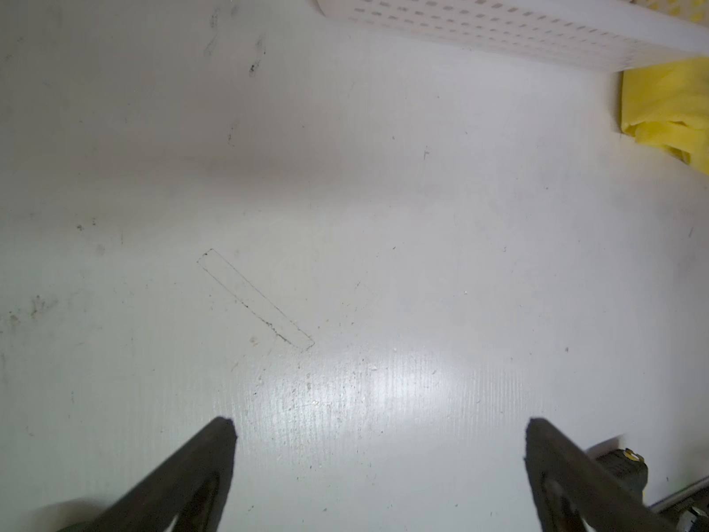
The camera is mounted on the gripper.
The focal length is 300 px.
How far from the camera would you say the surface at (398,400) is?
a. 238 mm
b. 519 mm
a. 238 mm
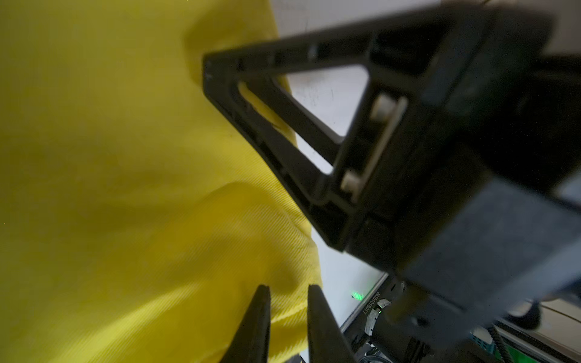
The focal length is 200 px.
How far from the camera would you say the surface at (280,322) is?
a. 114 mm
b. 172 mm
a. 114 mm
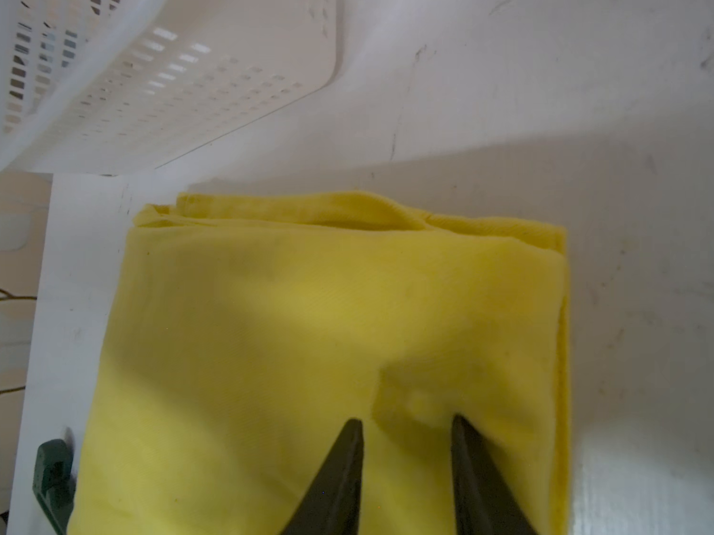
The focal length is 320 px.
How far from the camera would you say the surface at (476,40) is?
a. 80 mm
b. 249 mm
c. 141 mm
c. 141 mm
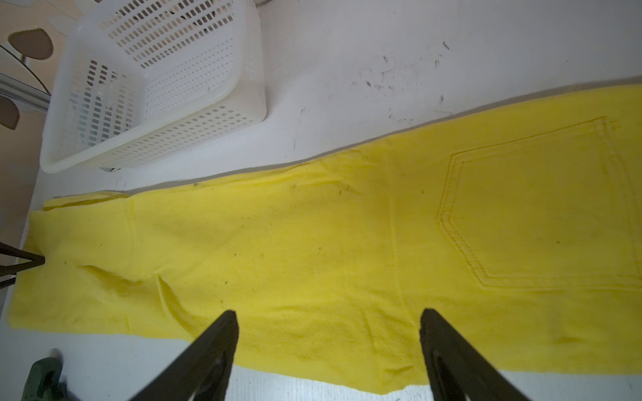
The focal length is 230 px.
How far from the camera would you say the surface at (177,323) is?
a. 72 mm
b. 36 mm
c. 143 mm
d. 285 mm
d. 285 mm
